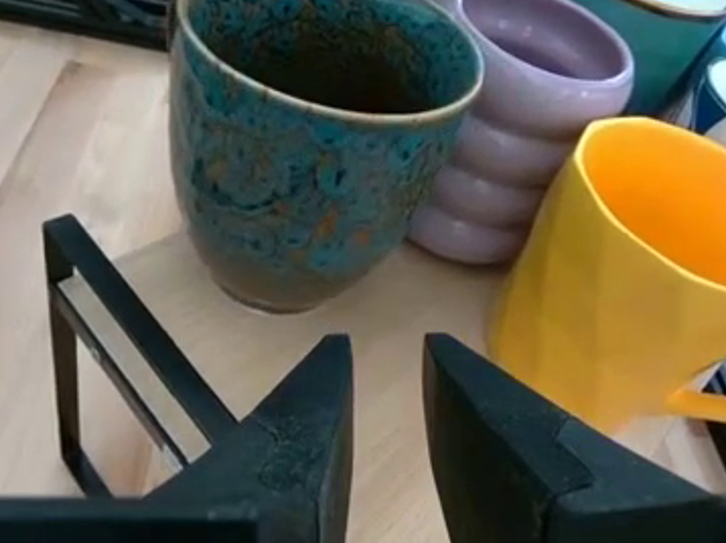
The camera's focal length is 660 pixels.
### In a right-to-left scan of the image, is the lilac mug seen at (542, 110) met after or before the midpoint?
Before.

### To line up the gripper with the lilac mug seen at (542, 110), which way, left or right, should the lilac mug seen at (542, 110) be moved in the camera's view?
Left.

